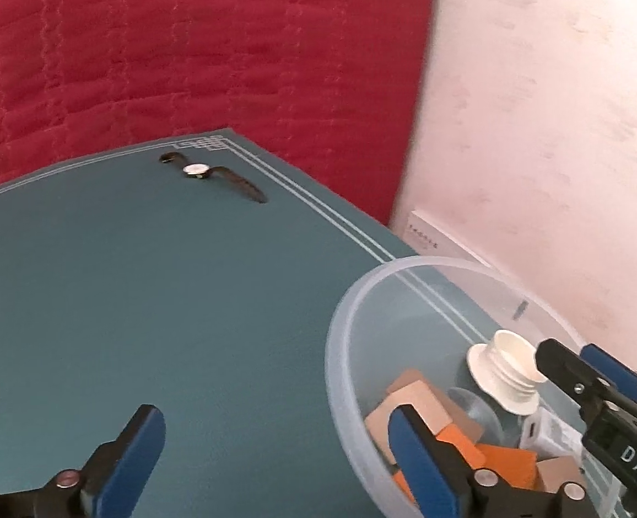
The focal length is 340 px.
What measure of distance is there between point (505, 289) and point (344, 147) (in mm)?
557

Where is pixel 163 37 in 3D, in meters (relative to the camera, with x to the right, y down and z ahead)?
(-0.218, -0.356, 0.405)

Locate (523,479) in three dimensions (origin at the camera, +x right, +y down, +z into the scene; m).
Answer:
(0.106, 0.100, 0.119)

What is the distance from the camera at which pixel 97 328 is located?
7.13 inches

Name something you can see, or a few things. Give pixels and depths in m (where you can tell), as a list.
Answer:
- wooden block (415, 406)
- clear plastic bowl (335, 348)
- white cup (509, 375): 0.177 m
- orange blocks (503, 461): 0.135 m
- wristwatch (196, 170): 0.375 m

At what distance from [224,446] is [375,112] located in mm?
753

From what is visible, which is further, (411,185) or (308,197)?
(411,185)

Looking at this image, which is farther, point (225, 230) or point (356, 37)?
point (356, 37)

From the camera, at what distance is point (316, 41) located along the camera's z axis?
554 millimetres

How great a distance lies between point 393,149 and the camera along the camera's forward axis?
2.734 feet

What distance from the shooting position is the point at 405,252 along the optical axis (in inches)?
12.36

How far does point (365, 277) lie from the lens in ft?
0.699

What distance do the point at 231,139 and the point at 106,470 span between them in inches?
20.41

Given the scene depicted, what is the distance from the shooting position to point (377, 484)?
11.0cm

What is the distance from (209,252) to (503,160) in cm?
69.6

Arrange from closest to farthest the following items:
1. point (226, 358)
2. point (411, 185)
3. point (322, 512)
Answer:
point (322, 512), point (226, 358), point (411, 185)

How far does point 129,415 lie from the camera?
141mm

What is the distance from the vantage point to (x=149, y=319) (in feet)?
0.644
